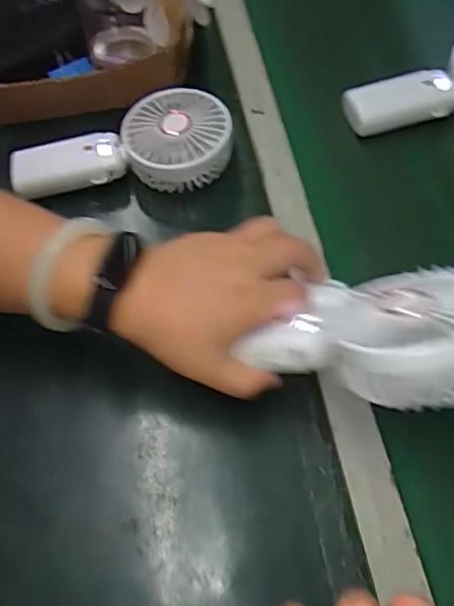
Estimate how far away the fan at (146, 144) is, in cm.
49.3
